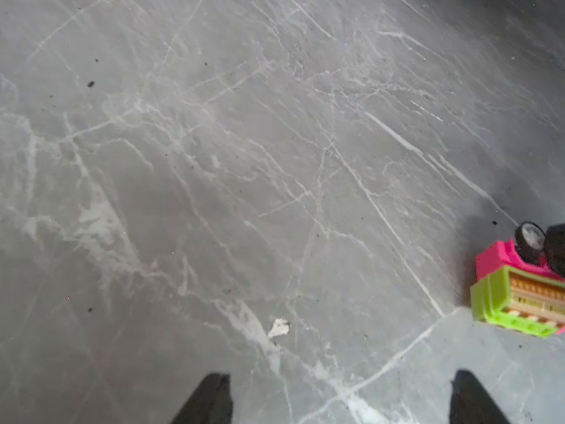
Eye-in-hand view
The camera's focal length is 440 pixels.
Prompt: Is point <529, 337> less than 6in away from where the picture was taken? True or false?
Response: False

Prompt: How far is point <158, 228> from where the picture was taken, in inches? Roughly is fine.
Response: Around 6in

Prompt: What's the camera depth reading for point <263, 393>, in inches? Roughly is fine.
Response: Around 6in

